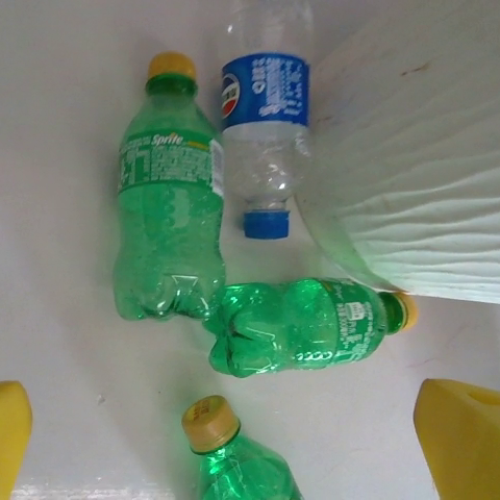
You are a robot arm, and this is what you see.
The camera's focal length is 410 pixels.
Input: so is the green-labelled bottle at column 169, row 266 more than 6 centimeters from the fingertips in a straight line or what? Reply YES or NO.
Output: YES.
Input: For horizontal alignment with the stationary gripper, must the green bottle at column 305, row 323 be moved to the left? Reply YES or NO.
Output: YES.
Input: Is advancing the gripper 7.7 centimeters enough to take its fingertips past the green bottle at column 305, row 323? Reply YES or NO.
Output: NO.
